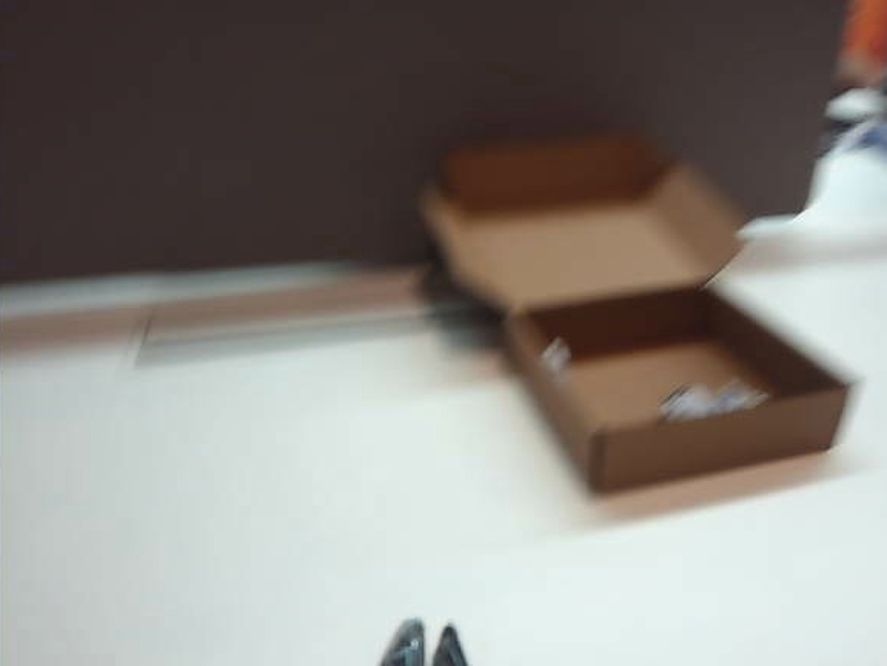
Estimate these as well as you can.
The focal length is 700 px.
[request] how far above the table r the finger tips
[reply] 25.7 cm
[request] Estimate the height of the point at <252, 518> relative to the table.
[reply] 0.0 cm
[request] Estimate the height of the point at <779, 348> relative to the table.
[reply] 3.9 cm
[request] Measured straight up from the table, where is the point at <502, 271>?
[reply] 6.5 cm
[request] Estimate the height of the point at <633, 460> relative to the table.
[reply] 3.0 cm
